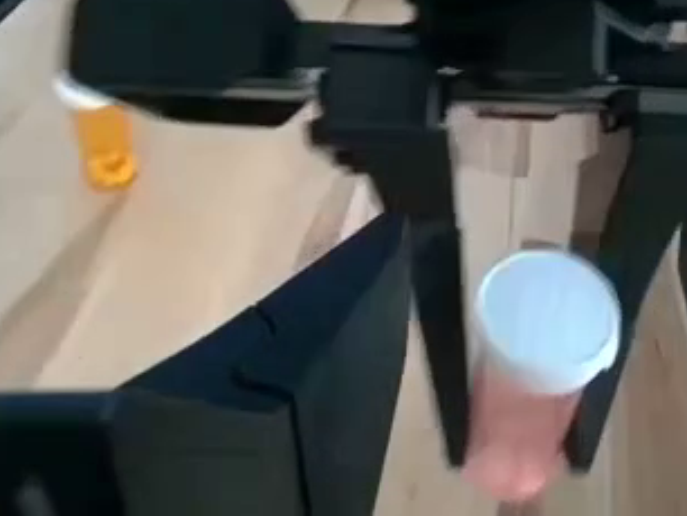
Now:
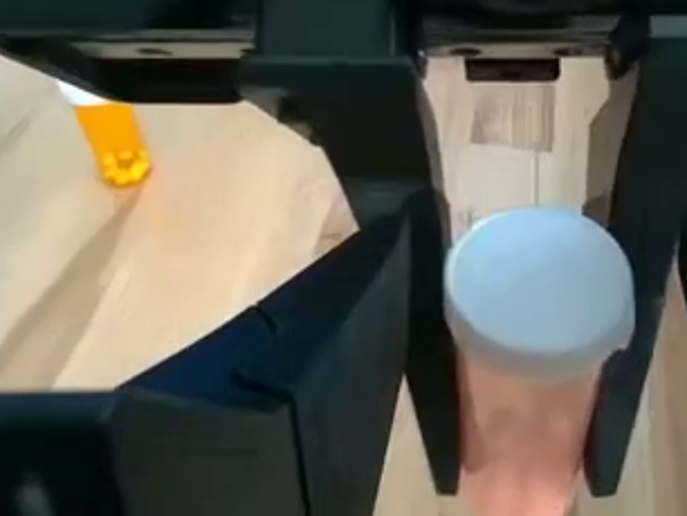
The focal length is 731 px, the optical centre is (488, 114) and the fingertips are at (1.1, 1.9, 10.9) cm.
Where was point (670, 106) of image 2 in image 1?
[656, 169]
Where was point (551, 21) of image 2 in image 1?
[559, 90]
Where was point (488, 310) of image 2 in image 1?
[504, 332]
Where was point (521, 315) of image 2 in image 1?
[531, 338]
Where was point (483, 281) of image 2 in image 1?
[503, 309]
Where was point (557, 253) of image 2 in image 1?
[560, 288]
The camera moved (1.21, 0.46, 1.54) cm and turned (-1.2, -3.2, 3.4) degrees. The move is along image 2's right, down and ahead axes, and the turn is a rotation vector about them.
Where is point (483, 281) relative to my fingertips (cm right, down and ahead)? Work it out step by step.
Match in image 1: (503, 309)
Lens distortion: small
Without the rotation = (503, 309) rotated by (1.2, 3.2, -3.4) degrees = (555, 291)
Shift in x = 555 - 483 = 72 px
Pixels from centre = 555 - 488 = 67 px
Depth = (focal length × move right - pixels from centre × move ahead) / shift = (731 × 1.21 - 67 × 1.54) / 72 = (884.51 - 103.18) / 72 = 781.33 / 72 = 10.9 cm
Right of the camera = (x - centre x) × depth / focal length = (483 - 488) × 10.9 / 731 = -0.1 cm
Down from the camera = (y - centre y) × depth / focal length = (281 - 114) × 10.9 / 731 = 2.5 cm
Offset = (right, down, depth) - fingertips = (-0.1, 2.5, 10.9) - (1.1, 1.9, 10.9) = (-1.2, 0.6, 0.0) cm
Between the fingers? yes
